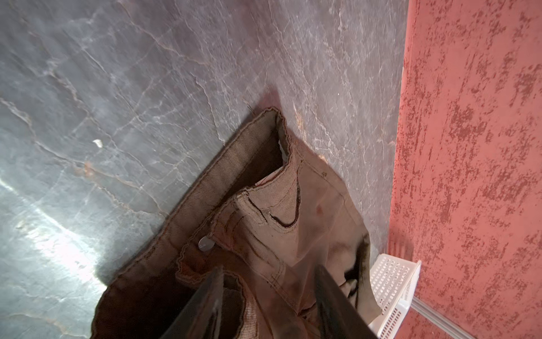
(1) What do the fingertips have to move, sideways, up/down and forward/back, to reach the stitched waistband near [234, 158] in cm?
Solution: 3.4cm to the left, 0.7cm up and 12.2cm forward to get there.
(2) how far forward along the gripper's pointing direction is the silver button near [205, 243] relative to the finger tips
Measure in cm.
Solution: 8.3cm along the approach axis.
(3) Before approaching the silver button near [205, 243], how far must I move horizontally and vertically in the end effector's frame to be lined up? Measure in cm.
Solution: The sideways and vertical offset from the gripper's axis to the silver button near [205, 243] is 6.4cm to the left and 6.6cm down.
